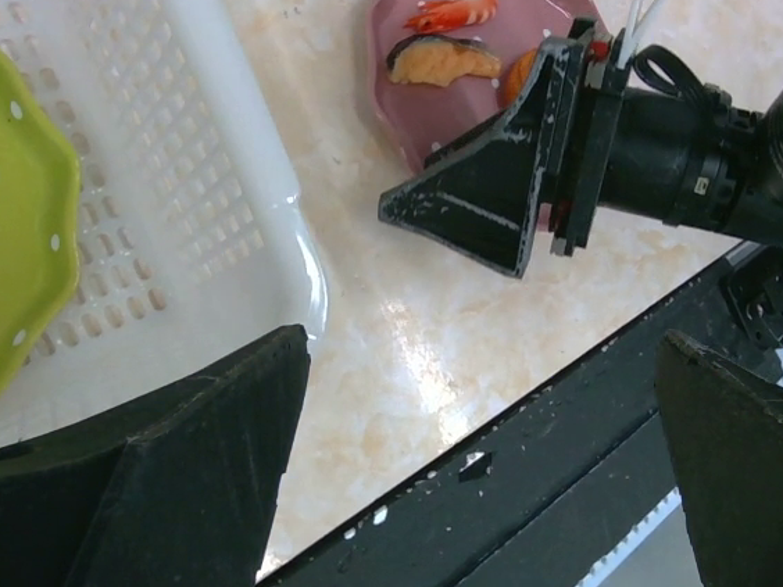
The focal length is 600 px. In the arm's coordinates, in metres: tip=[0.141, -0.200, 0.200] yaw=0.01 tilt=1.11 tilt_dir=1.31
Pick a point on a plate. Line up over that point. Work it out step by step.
Plate: at (422, 111)
Going straight down, the gripper lands at: (301, 360)
Offset right in the picture ≈ 0.064 m
Offset up in the picture ≈ 0.152 m
Picture right, in the arm's axes = (cos(yaw), sin(yaw)) = (cos(0.01), sin(0.01)) = (1.000, 0.010)
Picture up, in the arm's axes = (-sin(yaw), cos(yaw)) = (-0.010, 1.000)
Move = offset right × picture right + offset up × picture up = 0.064 × (1.000, 0.010) + 0.152 × (-0.010, 1.000) = (0.062, 0.153) m
Goal = tip + move = (0.141, -0.200) + (0.062, 0.153) = (0.203, -0.047) m
Length of the move = √(0.062² + 0.153²) = 0.165 m
Already lined up (within 0.02 m)? 0.165 ≥ 0.02, so no
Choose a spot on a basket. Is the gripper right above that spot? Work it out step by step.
Basket: at (251, 186)
Going straight down, the gripper lands at: (301, 360)
Offset right in the picture ≈ -0.043 m
Offset up in the picture ≈ 0.059 m
Picture right, in the arm's axes = (cos(yaw), sin(yaw)) = (cos(0.01), sin(0.01)) = (1.000, 0.010)
Picture up, in the arm's axes = (-sin(yaw), cos(yaw)) = (-0.010, 1.000)
Move = offset right × picture right + offset up × picture up = -0.043 × (1.000, 0.010) + 0.059 × (-0.010, 1.000) = (-0.044, 0.059) m
Goal = tip + move = (0.141, -0.200) + (-0.044, 0.059) = (0.097, -0.141) m
Length of the move = √((-0.044)² + 0.059²) = 0.074 m
Lined up (within 0.02 m)? 0.074 ≥ 0.02, so no
